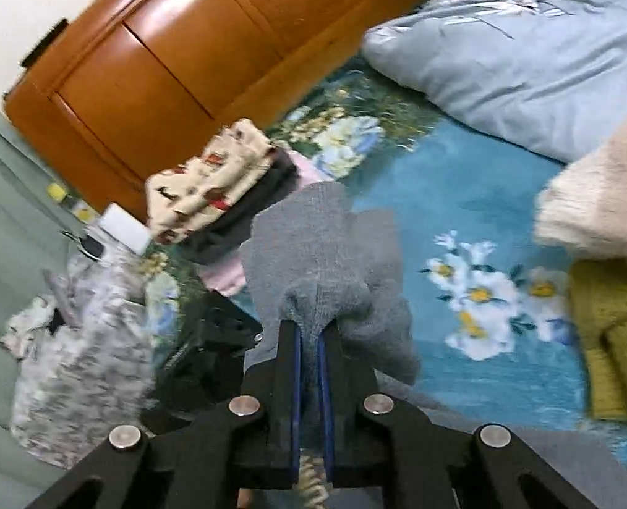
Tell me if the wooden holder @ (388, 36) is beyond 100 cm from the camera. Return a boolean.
No wooden holder in view

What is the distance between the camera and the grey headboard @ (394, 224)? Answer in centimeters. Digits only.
No grey headboard in this image

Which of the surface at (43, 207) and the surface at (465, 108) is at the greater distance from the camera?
surface at (43, 207)

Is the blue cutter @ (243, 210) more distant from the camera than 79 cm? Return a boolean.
Not in the image

